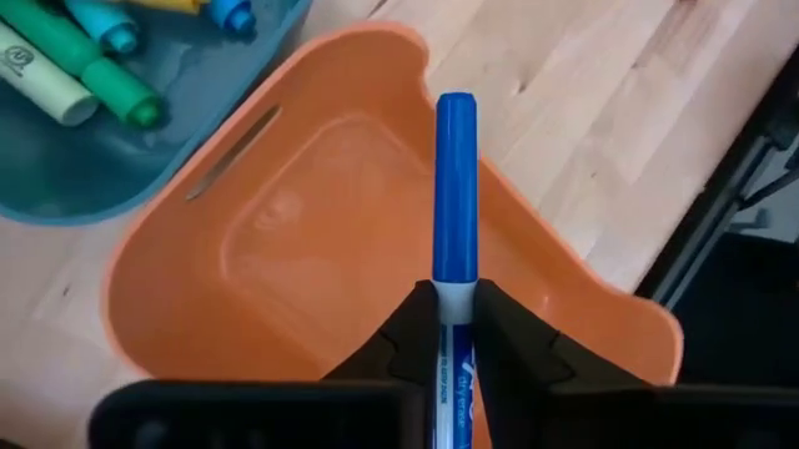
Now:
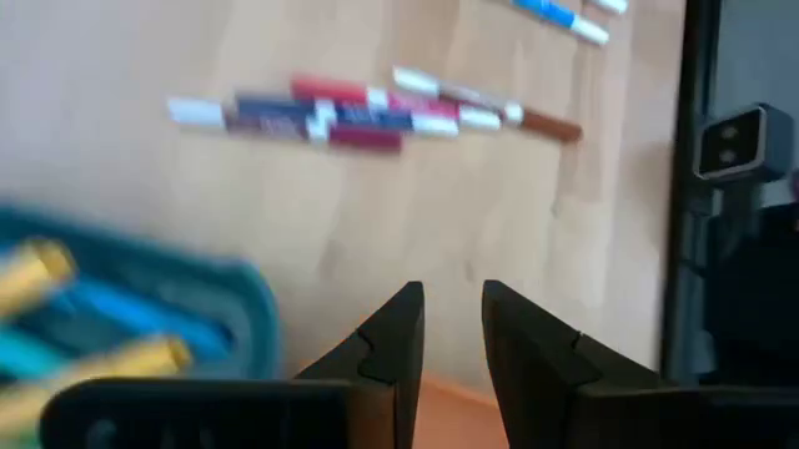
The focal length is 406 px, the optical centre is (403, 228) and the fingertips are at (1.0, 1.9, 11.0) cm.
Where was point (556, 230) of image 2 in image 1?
[628, 83]
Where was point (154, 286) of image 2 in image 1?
out of view
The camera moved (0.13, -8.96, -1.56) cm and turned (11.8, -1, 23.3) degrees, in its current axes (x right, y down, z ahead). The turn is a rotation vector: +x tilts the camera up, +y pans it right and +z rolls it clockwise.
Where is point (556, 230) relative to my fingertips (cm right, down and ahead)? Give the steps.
Same point in image 1: (628, 83)
Lens distortion: small
Without the rotation = (628, 83) rotated by (-11.8, 1, -23.3) degrees = (566, 97)
Parallax in y = 97 − 230 = -133 px
Pixels from centre = 97 − 228 = -131 px
Depth = (focal length × move down − pixels from centre × move ahead) / parallax = (406 × (-8.96) − (-131) × (-1.56)) / (-133) = (-3637.76 − 204.36) / (-133) = -3842.12 / (-133) = 28.9 cm
Right of the camera = (x − centre x) × depth / focal length = (556 − 403) × 28.9 / 406 = 10.9 cm
Down from the camera = (y − centre y) × depth / focal length = (230 − 228) × 28.9 / 406 = 0.1 cm
Offset = (right, down, depth) − fingertips = (10.9, 0.1, 28.9) − (1.0, 1.9, 11.0) = (9.9, -1.8, 17.9) cm
Would closing now pinch that exact spot? no
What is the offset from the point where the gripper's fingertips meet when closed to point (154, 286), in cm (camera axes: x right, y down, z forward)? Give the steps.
Same point in image 1: out of view, so can't triangulate
Estimated depth ≈ 21.2 cm
Right of the camera ≈ -13.2 cm
Down from the camera ≈ 3.1 cm
Offset = (right, down, depth) − fingertips = (-13.2, 3.1, 21.2) − (1.0, 1.9, 11.0) = (-14.2, 1.2, 10.2) cm
Would closing now pinch that exact spot? no
